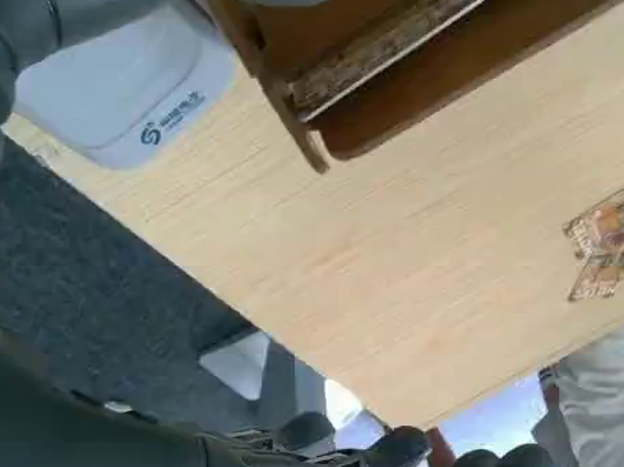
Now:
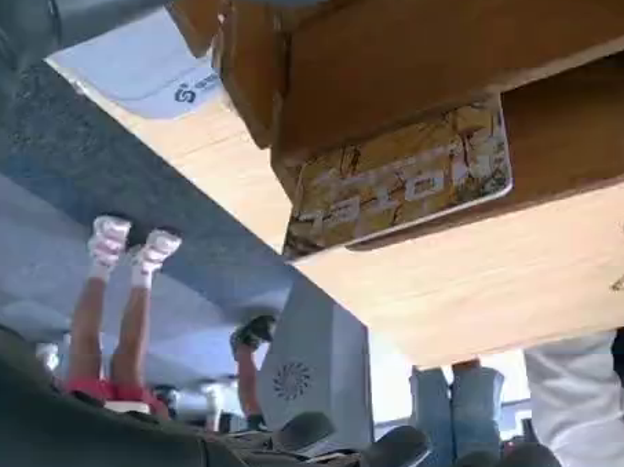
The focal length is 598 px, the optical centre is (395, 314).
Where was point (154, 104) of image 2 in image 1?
[121, 149]
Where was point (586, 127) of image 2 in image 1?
[524, 10]
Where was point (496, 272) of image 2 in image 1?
[460, 302]
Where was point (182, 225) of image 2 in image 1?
[128, 391]
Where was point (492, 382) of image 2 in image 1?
out of view
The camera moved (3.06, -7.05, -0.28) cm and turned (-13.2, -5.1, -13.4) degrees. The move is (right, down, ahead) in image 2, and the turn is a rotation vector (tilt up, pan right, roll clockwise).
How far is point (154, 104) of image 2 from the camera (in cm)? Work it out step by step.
Same point in image 1: (121, 149)
Lens distortion: small
Without the rotation = (121, 149) rotated by (13.2, 5.1, 13.4) degrees = (222, -62)
Shift in y = -62 - 104 = -166 px
Pixels from centre = -62 - 314 = -376 px
Depth = (focal length * move down - pixels from centre * move ahead) / shift = (598 * (-7.05) - (-376) * (-0.28)) / (-166) = (-4215.9 - 105.28) / (-166) = -4321.18 / (-166) = 26.0 cm
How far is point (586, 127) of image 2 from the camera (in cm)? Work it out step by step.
Same point in image 1: (524, 10)
Lens distortion: small
Without the rotation = (524, 10) rotated by (13.2, 5.1, 13.4) degrees = (706, -147)
Shift in y = -147 - 127 = -274 px
Pixels from centre = -147 - 314 = -461 px
Depth = (focal length * move down - pixels from centre * move ahead) / shift = (598 * (-7.05) - (-461) * (-0.28)) / (-274) = (-4215.9 - 129.08) / (-274) = -4344.98 / (-274) = 15.9 cm
